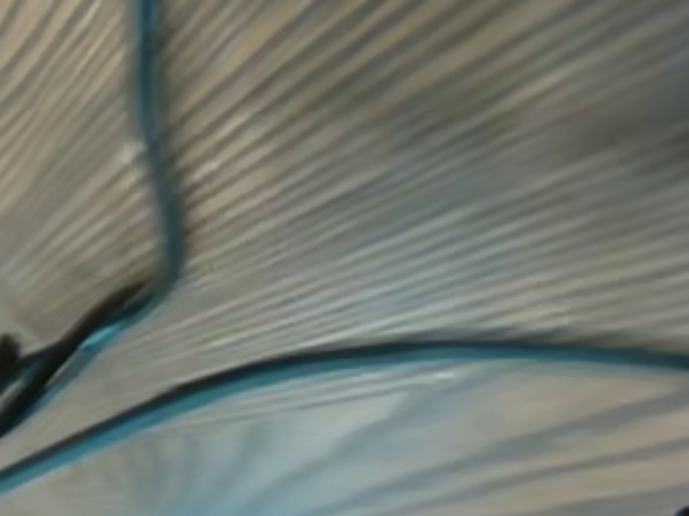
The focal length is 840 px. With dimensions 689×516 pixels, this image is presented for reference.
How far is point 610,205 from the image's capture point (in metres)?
0.125

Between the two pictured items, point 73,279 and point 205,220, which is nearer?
point 205,220

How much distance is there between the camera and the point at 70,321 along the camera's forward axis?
26.0cm

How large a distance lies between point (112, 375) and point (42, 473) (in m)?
0.180

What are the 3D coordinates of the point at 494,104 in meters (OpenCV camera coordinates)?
(0.021, -0.022, 0.122)

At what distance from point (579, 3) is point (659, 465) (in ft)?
0.313

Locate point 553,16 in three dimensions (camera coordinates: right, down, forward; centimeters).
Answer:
(2.6, -3.1, 10.8)

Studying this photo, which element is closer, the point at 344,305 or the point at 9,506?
the point at 344,305

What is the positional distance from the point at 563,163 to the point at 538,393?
0.190 feet

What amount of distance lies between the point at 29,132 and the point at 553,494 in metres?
0.144

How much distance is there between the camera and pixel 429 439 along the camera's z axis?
0.650 ft

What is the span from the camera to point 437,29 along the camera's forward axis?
118 millimetres

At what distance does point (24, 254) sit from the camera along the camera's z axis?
9.52 inches

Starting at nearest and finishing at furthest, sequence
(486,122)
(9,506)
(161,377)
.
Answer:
(486,122) → (161,377) → (9,506)

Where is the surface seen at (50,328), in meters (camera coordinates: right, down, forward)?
(-0.099, 0.024, 0.275)

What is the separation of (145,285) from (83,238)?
0.067ft

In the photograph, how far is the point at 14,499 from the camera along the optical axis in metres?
0.511

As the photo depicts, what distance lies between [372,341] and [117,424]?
0.526 feet

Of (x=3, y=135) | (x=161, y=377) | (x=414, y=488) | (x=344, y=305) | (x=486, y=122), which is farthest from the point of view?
(x=161, y=377)

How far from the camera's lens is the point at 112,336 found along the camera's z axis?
0.821 feet

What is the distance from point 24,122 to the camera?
19.0 centimetres

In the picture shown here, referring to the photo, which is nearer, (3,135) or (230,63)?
(230,63)

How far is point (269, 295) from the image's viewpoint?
189 millimetres
